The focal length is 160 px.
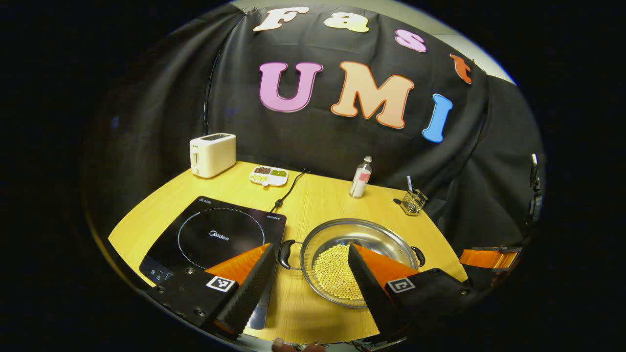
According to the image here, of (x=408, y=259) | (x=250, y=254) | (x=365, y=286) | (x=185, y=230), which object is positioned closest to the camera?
(x=365, y=286)

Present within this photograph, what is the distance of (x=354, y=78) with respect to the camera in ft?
1.80

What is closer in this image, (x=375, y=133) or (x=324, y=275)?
(x=324, y=275)

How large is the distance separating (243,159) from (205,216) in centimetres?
57.9

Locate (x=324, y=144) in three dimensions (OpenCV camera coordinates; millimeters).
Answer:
(54, -183, 722)

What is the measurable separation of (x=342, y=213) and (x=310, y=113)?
504mm

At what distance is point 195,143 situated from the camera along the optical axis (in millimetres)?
445

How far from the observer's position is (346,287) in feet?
0.73

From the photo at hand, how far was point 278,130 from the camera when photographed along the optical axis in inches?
28.02

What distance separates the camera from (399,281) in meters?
0.07

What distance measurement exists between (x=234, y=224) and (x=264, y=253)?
0.23 metres

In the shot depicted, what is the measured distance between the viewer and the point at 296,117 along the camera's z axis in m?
0.67

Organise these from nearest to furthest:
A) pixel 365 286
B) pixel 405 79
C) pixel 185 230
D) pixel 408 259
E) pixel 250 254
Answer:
pixel 365 286
pixel 250 254
pixel 185 230
pixel 408 259
pixel 405 79

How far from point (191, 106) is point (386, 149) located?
41.61 inches

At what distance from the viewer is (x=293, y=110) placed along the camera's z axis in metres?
0.66

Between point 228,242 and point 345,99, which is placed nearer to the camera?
point 228,242

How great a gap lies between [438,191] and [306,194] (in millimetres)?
813

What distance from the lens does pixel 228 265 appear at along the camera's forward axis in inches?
3.62

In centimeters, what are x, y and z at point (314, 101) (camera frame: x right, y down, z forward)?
(0.5, -39.2, 63.0)

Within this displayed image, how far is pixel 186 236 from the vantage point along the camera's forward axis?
0.712ft

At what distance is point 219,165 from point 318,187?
0.43 metres

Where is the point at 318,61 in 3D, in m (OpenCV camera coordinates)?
(0.021, -0.607, 0.527)

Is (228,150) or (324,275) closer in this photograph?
(324,275)
